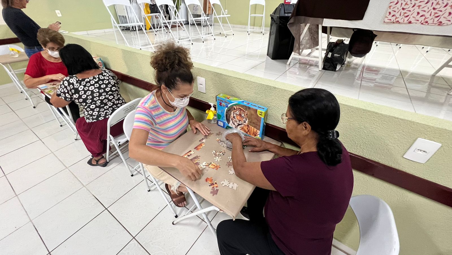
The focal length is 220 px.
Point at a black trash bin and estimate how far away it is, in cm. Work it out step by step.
Location: (280, 33)
Edges: (279, 59), (283, 3)
Size in pixels = √((283 − 279)² + (59 − 3)²) = 56 px
Actual size ≈ 62.5 cm
Distance = focal length × actual size / size in pixels = 220 × 62.5 / 56 = 245.5 cm
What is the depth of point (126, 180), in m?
2.036
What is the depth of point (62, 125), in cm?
269.0
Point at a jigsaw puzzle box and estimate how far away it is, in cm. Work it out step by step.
Location: (241, 115)
Edges: (216, 104), (265, 126)
Size in pixels = √((265 − 216)² + (126 − 104)²) = 54 px
Actual size ≈ 35.4 cm
Distance = focal length × actual size / size in pixels = 220 × 35.4 / 54 = 144.2 cm
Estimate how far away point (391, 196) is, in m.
1.286
